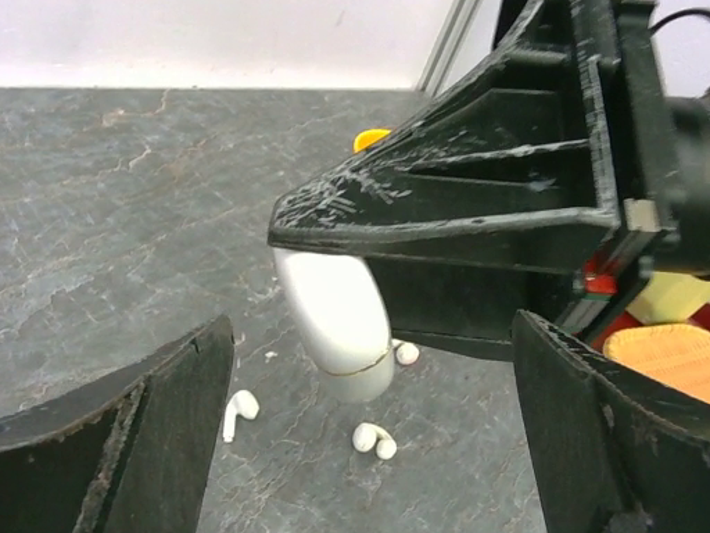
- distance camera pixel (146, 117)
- It's roughly 53.3 centimeters from the lens.
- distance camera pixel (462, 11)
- It's roughly 80.3 centimeters from the lens.
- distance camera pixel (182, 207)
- It's roughly 45.3 centimeters from the lens.
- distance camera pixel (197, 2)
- It's roughly 58.0 centimeters from the lens.
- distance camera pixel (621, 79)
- It's roughly 14.7 centimeters from the lens.
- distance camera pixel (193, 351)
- It's roughly 11.9 centimeters from the lens.
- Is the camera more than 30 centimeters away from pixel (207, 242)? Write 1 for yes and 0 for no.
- 1
